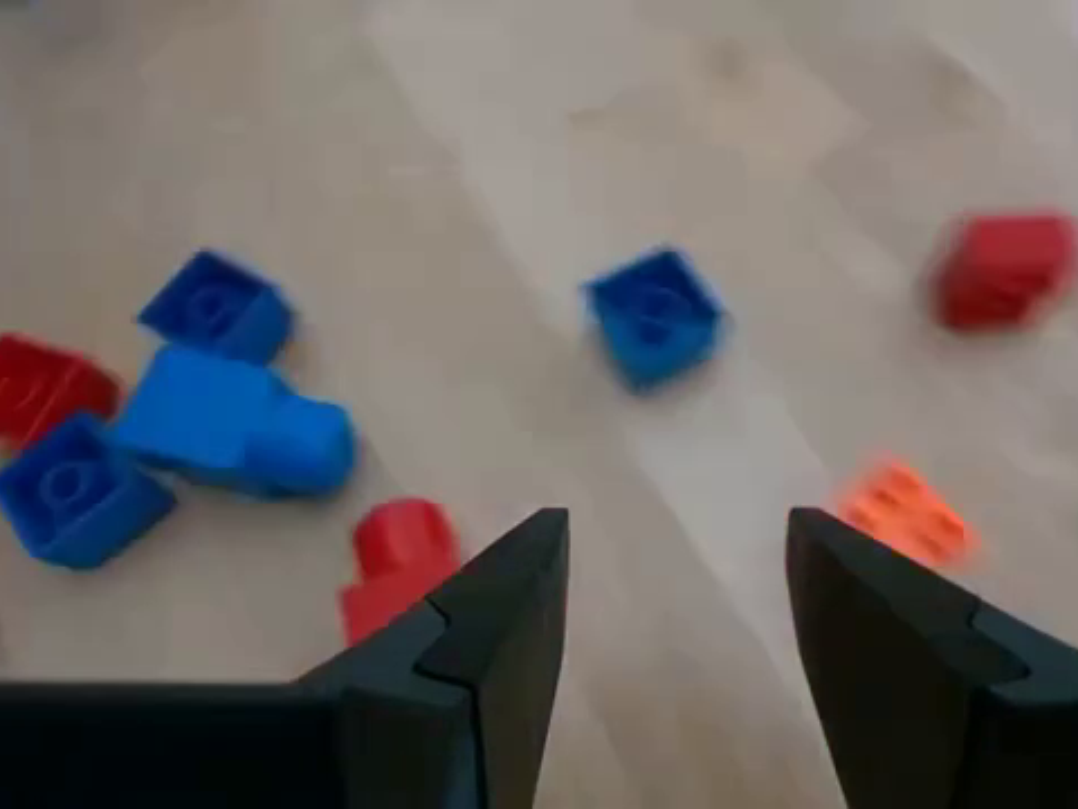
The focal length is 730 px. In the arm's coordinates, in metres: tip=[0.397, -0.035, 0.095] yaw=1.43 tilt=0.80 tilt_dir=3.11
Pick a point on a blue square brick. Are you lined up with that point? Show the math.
Blue square brick: at (656, 311)
Where the gripper would land if it went straight down: (688, 631)
Offset right in the picture ≈ -0.006 m
Offset up in the picture ≈ 0.091 m
Picture right, in the arm's axes = (cos(yaw), sin(yaw)) = (cos(1.43), sin(1.43)) = (0.140, 0.990)
Picture up, in the arm's axes = (-sin(yaw), cos(yaw)) = (-0.990, 0.140)
Move = offset right × picture right + offset up × picture up = -0.006 × (0.140, 0.990) + 0.091 × (-0.990, 0.140) = (-0.091, 0.007) m
Goal = tip + move = (0.397, -0.035) + (-0.091, 0.007) = (0.306, -0.028) m
Length of the move = √((-0.091)² + 0.007²) = 0.091 m
Lined up (within 0.02 m)? 0.091 ≥ 0.02, so no
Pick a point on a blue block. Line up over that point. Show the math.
Blue block: at (72, 493)
Where the gripper would land if it went straight down: (688, 631)
Offset right in the picture ≈ -0.178 m
Offset up in the picture ≈ 0.037 m
Picture right, in the arm's axes = (cos(yaw), sin(yaw)) = (cos(1.43), sin(1.43)) = (0.140, 0.990)
Picture up, in the arm's axes = (-sin(yaw), cos(yaw)) = (-0.990, 0.140)
Move = offset right × picture right + offset up × picture up = -0.178 × (0.140, 0.990) + 0.037 × (-0.990, 0.140) = (-0.062, -0.171) m
Goal = tip + move = (0.397, -0.035) + (-0.062, -0.171) = (0.335, -0.206) m
Length of the move = √((-0.062)² + (-0.171)²) = 0.182 m
Lined up before moving (within 0.02 m)? 0.182 ≥ 0.02, so no
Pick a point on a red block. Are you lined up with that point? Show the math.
Red block: at (32, 383)
Where the gripper would land if it went straight down: (688, 631)
Offset right in the picture ≈ -0.196 m
Offset up in the picture ≈ 0.070 m
Picture right, in the arm's axes = (cos(yaw), sin(yaw)) = (cos(1.43), sin(1.43)) = (0.140, 0.990)
Picture up, in the arm's axes = (-sin(yaw), cos(yaw)) = (-0.990, 0.140)
Move = offset right × picture right + offset up × picture up = -0.196 × (0.140, 0.990) + 0.070 × (-0.990, 0.140) = (-0.097, -0.184) m
Goal = tip + move = (0.397, -0.035) + (-0.097, -0.184) = (0.300, -0.219) m
Length of the move = √((-0.097)² + (-0.184)²) = 0.208 m
Lined up (within 0.02 m)? 0.208 ≥ 0.02, so no
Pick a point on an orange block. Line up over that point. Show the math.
Orange block: at (897, 508)
Where the gripper would land if it went straight down: (688, 631)
Offset right in the picture ≈ 0.056 m
Offset up in the picture ≈ 0.028 m
Picture right, in the arm's axes = (cos(yaw), sin(yaw)) = (cos(1.43), sin(1.43)) = (0.140, 0.990)
Picture up, in the arm's axes = (-sin(yaw), cos(yaw)) = (-0.990, 0.140)
Move = offset right × picture right + offset up × picture up = 0.056 × (0.140, 0.990) + 0.028 × (-0.990, 0.140) = (-0.020, 0.059) m
Goal = tip + move = (0.397, -0.035) + (-0.020, 0.059) = (0.377, 0.024) m
Length of the move = √((-0.020)² + 0.059²) = 0.062 m
Lined up before moving (within 0.02 m)? 0.062 ≥ 0.02, so no
